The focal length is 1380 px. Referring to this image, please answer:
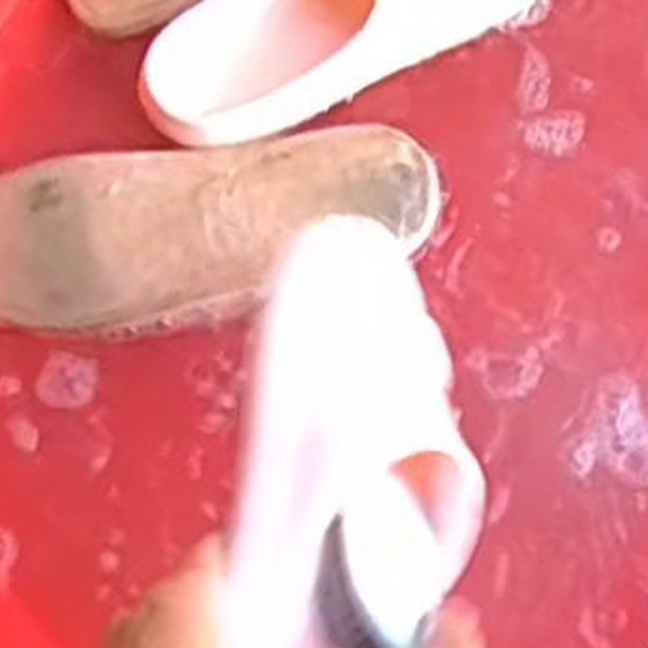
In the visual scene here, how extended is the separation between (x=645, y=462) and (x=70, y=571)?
280 mm

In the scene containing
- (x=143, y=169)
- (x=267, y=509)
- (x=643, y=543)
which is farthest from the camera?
(x=143, y=169)

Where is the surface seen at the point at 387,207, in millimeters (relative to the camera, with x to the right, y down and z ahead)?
(32, -59, 694)

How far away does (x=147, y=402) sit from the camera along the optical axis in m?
0.688

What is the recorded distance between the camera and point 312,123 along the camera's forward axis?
0.720m

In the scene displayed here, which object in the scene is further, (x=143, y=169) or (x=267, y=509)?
(x=143, y=169)

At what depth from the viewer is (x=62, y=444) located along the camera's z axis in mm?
686

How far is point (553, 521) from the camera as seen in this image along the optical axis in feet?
2.148

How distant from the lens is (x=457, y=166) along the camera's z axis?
70.4 cm

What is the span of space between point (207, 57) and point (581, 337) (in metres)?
0.243

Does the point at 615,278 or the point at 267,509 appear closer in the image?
the point at 267,509

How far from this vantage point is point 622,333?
676mm

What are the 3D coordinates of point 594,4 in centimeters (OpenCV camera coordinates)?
(14.8, -17.5, 74.1)

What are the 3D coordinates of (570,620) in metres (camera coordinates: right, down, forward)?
(0.115, 0.138, 0.642)

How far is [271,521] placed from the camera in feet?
1.568

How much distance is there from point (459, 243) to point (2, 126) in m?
0.266

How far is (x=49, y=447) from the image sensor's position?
685 millimetres

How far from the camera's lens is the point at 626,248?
0.686 m

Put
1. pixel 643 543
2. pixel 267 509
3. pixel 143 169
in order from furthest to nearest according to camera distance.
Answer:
pixel 143 169, pixel 643 543, pixel 267 509

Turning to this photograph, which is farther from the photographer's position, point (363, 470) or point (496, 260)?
point (496, 260)

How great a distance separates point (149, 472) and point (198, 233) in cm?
12.2

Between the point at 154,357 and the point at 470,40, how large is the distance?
236mm

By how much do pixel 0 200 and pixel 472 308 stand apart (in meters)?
0.254
